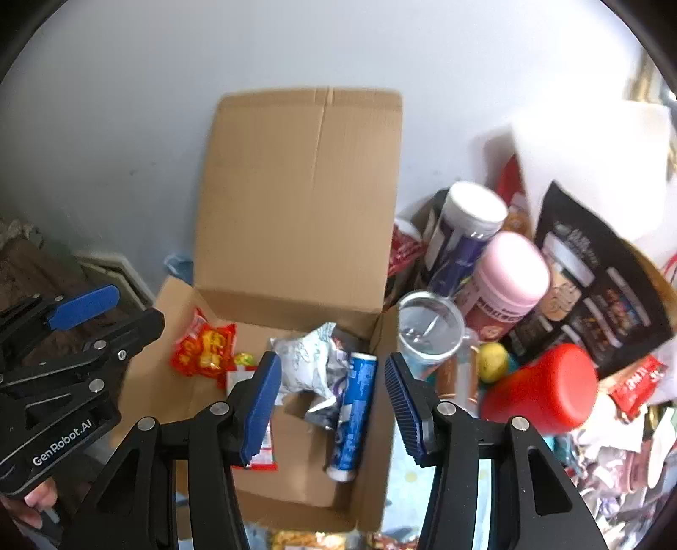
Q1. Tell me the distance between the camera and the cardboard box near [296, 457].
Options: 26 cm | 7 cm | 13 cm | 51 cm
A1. 26 cm

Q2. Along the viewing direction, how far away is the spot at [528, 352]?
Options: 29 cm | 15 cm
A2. 29 cm

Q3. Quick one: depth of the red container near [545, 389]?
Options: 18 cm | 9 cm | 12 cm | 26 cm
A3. 18 cm

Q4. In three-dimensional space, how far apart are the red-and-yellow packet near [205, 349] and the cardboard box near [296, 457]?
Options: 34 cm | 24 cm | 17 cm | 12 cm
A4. 17 cm

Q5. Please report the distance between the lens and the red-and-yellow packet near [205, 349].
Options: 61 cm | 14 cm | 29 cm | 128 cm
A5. 29 cm

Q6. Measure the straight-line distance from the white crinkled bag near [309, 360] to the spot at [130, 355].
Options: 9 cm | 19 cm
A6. 19 cm

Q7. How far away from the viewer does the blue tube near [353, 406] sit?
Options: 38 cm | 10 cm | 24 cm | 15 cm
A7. 24 cm

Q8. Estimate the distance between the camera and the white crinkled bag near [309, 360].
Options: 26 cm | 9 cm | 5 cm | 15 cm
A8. 26 cm

